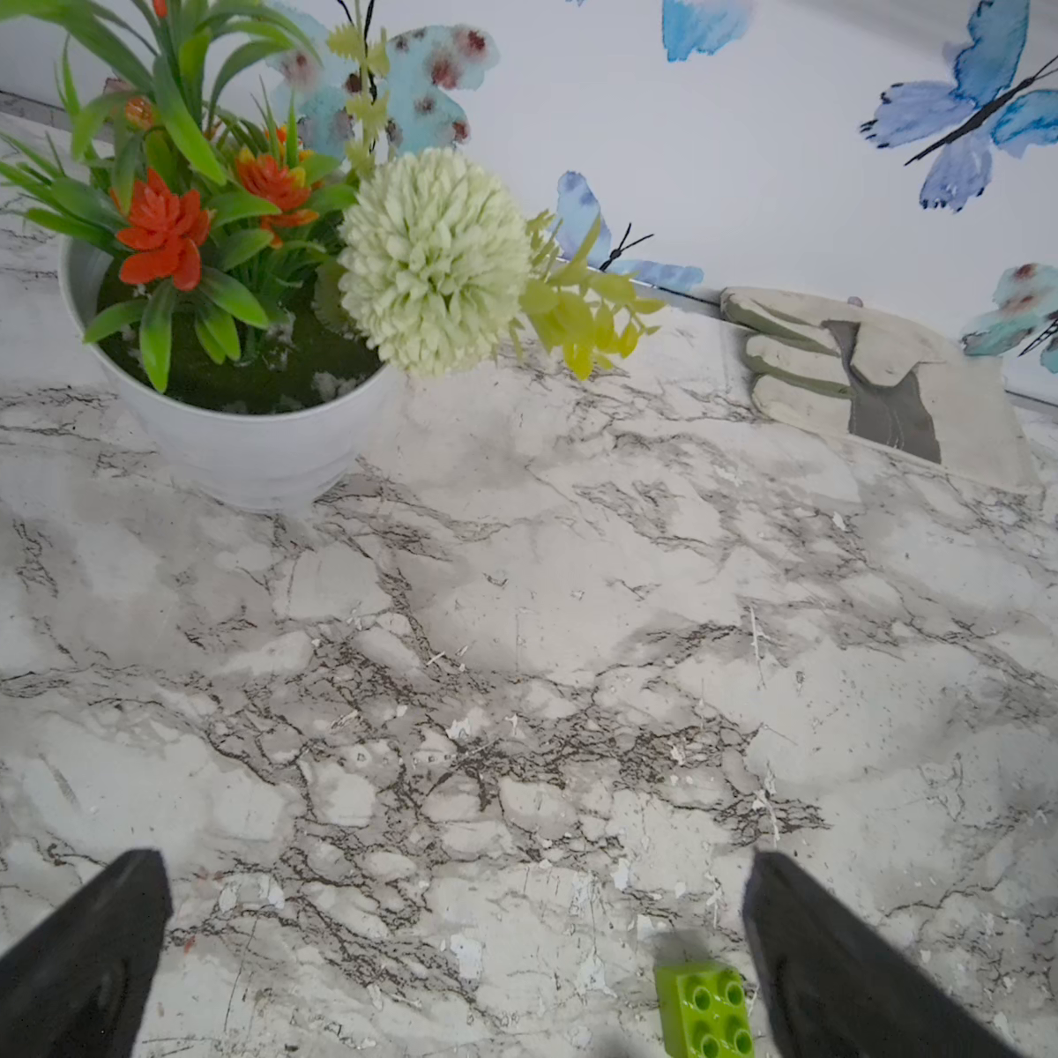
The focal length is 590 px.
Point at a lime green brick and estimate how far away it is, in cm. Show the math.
Position in the image: (699, 989)
Endpoints: (661, 1018), (746, 1006)
Size in pixels = √((746 − 661)² + (1018 − 1006)²) = 86 px
Real size ≈ 3.6 cm
Depth = focal length × real size / size in pixels = 590 × 3.6 / 86 = 24.7 cm
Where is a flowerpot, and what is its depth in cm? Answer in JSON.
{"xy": [264, 460], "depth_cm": 22.9}
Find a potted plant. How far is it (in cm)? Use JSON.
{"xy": [271, 273], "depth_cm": 20.2}
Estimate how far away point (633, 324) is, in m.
0.25
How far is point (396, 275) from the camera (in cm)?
18.2
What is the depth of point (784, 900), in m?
0.08
